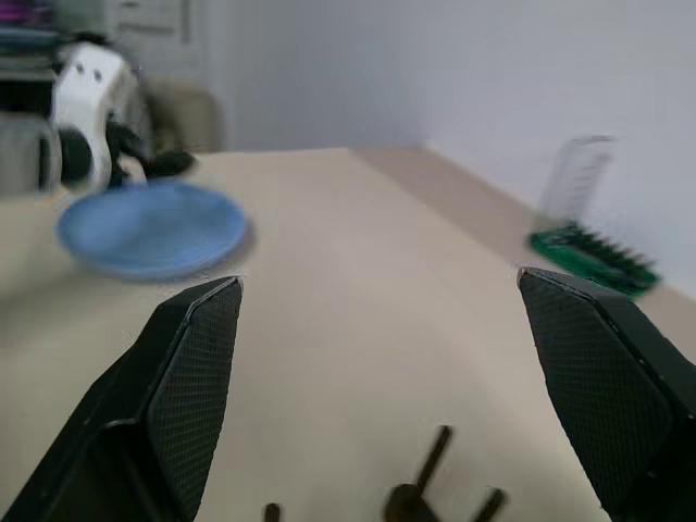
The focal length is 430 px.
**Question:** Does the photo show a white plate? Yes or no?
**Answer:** No

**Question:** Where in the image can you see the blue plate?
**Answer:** <152, 227>

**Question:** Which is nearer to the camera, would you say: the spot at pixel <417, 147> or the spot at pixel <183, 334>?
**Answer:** spot at pixel <183, 334>

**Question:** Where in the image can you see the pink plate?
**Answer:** Not in view

